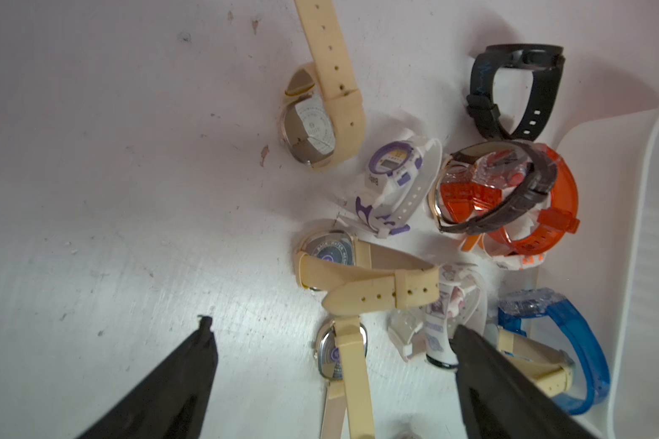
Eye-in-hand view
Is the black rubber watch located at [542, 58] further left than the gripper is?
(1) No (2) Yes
(1) No
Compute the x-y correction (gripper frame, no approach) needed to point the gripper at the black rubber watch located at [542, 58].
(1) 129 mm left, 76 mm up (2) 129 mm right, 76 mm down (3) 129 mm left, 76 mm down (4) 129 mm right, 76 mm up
(4) 129 mm right, 76 mm up
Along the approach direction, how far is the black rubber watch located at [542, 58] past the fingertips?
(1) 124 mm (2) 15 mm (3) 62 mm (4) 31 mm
(1) 124 mm
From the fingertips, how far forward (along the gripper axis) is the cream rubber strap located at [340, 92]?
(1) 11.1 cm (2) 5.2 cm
(2) 5.2 cm
